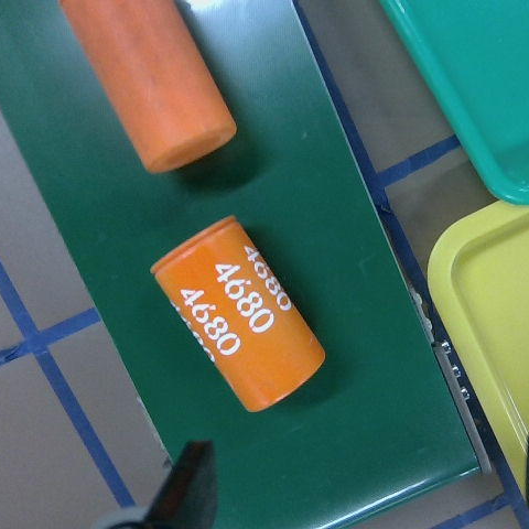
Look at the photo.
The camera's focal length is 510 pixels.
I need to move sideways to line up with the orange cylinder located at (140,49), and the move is 4 inches left.
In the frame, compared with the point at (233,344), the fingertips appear lower.
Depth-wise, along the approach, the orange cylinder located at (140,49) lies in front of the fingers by 3 inches.
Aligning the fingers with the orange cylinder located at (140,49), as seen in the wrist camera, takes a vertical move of 6 inches up.
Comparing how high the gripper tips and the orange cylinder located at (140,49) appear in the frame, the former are lower.
